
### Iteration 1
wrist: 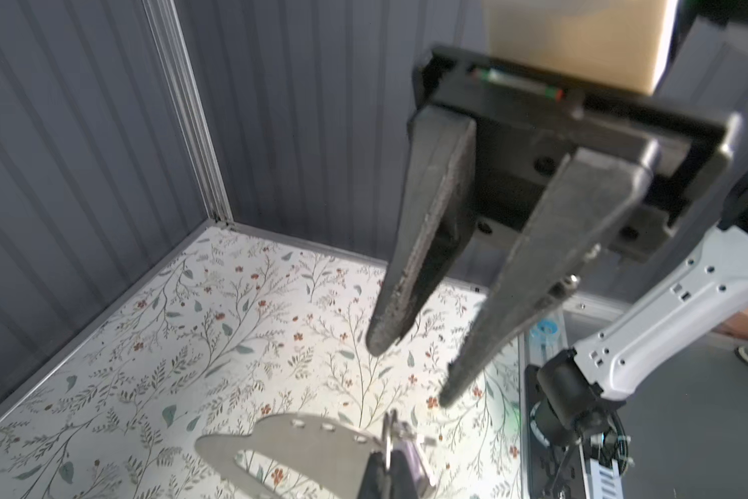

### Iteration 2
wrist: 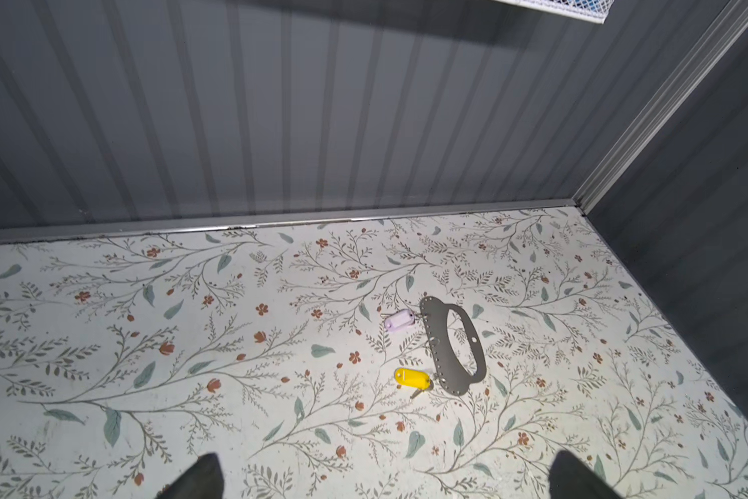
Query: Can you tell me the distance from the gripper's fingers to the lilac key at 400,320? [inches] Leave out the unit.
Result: 15.9
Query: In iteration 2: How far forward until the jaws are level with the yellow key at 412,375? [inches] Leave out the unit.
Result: 11.5
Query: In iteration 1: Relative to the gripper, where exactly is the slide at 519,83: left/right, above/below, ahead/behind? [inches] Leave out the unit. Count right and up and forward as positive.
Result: [1.7, 3.6, 2.5]
